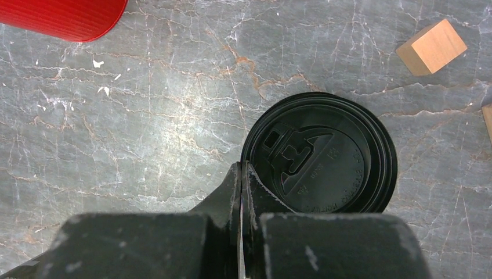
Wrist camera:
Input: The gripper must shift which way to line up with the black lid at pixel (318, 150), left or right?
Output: right
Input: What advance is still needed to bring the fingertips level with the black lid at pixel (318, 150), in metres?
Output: 0.016 m
